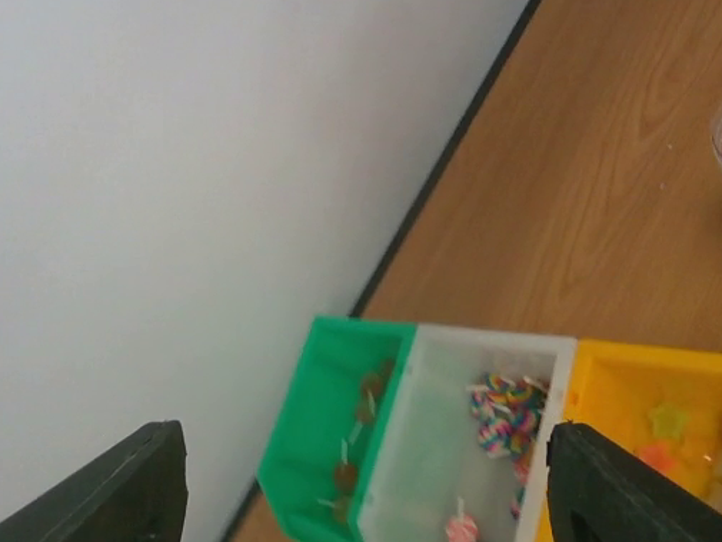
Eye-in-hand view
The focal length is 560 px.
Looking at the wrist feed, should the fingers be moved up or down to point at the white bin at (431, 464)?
Down

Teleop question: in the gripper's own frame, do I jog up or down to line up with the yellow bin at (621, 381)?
Down

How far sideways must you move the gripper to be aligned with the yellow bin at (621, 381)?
Right: 14.8 centimetres

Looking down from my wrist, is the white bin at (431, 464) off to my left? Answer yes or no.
No

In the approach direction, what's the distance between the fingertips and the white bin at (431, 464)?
22.8 centimetres

